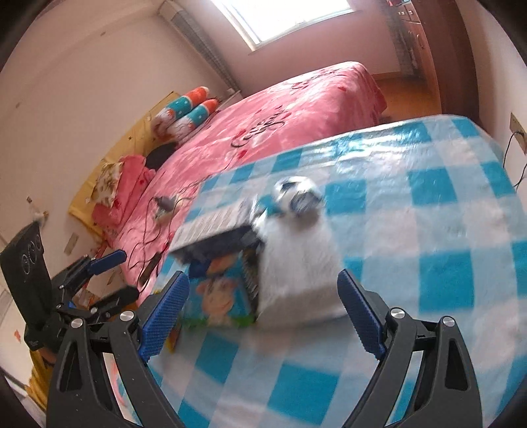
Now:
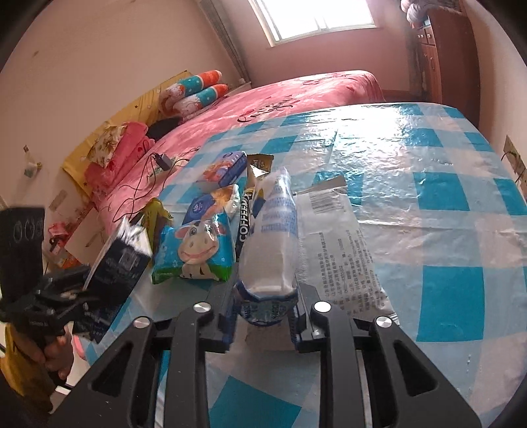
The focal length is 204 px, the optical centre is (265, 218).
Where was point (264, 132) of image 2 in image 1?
[255, 182]
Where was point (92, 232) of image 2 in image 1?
[111, 270]
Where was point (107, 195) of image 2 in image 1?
[118, 234]
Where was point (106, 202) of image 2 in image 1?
[118, 242]
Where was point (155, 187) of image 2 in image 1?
[162, 230]
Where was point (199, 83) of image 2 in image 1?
[188, 103]
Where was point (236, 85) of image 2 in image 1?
[226, 96]
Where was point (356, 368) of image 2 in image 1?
on the gripper
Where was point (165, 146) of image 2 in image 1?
[165, 177]
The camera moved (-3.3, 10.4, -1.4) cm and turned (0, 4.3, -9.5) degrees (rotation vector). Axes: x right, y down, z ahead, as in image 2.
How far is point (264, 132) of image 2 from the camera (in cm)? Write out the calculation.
Same point in image 1: (255, 182)
Lens distortion: too large to triangulate
Depth ≈ 39.0 cm
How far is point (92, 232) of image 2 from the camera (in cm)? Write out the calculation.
Same point in image 1: (111, 270)
Lens distortion: too large to triangulate
Depth ≈ 136.2 cm
